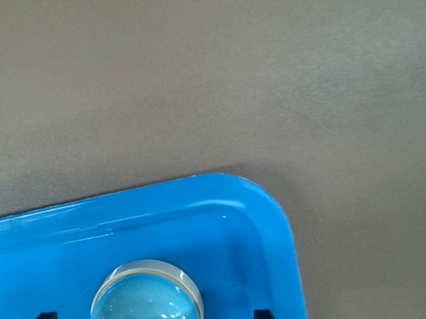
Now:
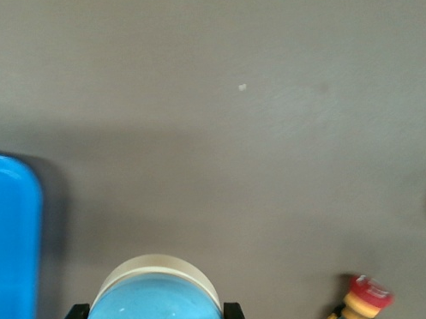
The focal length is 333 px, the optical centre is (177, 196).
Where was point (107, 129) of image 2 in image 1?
[349, 67]
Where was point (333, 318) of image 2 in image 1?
out of view
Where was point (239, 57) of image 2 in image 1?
out of view
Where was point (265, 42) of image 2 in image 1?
out of view
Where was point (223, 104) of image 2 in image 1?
out of view
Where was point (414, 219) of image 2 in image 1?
out of view
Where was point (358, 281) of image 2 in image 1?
out of view
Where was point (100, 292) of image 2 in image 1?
moved
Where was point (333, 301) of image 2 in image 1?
out of view
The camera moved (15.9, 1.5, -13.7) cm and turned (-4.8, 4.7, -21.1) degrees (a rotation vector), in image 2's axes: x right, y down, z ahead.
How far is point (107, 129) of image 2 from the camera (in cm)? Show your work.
Match in image 1: (349, 67)
Lens distortion: small
With the camera's turn undone = (349, 67) rotated by (4.8, -4.7, 21.1) degrees = (359, 107)
Disparity in x = 359 - 107 = 252 px
Pixels from centre = 359 - 177 = 182 px
Depth = (focal length · move right - pixels from centre · move ahead) / disparity = (333 · 15.9 - 182 · (-13.7)) / 252 = (5294.7 - (-2493.4)) / 252 = 7788.1 / 252 = 30.9 cm
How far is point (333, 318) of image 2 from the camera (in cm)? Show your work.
Match in image 1: out of view, so can't triangulate
Depth by eye ≈ 31.4 cm
